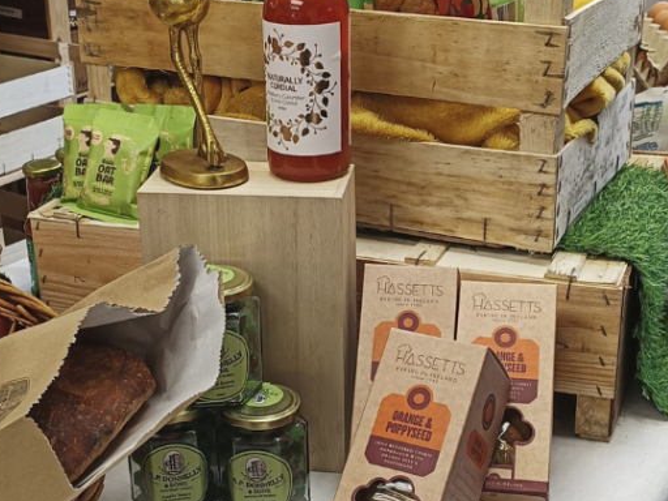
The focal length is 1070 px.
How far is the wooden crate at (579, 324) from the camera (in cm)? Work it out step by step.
Edge pixels: (357, 293), (628, 320)
True size ≈ 26.3 cm
Size in pixels = √((628 - 357)² + (320 - 293)²) = 272 px
Depth = focal length · true size / size in pixels = 1070 · 26.3 / 272 = 103.5 cm
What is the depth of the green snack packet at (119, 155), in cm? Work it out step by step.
Edge pixels: (130, 112), (105, 212)
True size ≈ 10.9 cm
Size in pixels = √((130 - 105)² + (212 - 112)²) = 103 px
Depth = focal length · true size / size in pixels = 1070 · 10.9 / 103 = 113.2 cm
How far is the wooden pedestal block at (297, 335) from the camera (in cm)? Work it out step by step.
Edge pixels: (315, 182), (315, 469)
True size ≈ 26.2 cm
Size in pixels = 469 - 182 = 287 px
Depth = focal length · true size / size in pixels = 1070 · 26.2 / 287 = 97.7 cm
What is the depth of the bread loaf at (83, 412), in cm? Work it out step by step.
Edge pixels: (147, 366), (61, 466)
True size ≈ 9.8 cm
Size in pixels = √((147 - 61)² + (466 - 366)²) = 132 px
Depth = focal length · true size / size in pixels = 1070 · 9.8 / 132 = 79.4 cm
